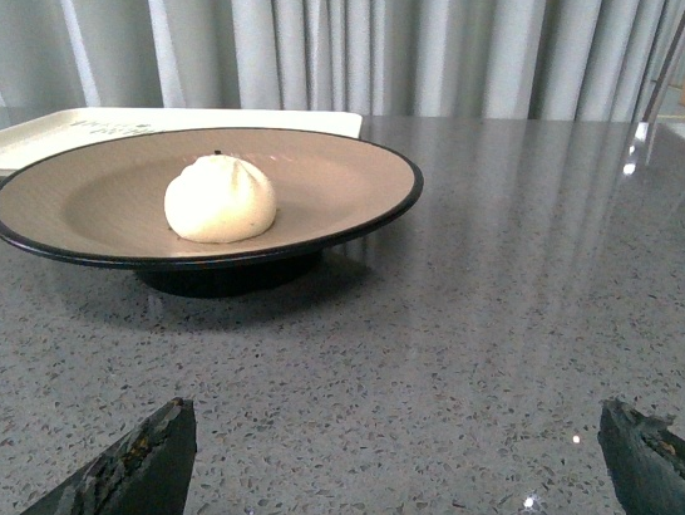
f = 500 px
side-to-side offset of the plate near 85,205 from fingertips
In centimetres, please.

Left 15.4 centimetres

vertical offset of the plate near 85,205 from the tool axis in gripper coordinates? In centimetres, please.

Down 2.2 centimetres

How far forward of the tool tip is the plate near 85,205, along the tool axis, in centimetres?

~19.0 centimetres

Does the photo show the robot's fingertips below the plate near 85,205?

Yes

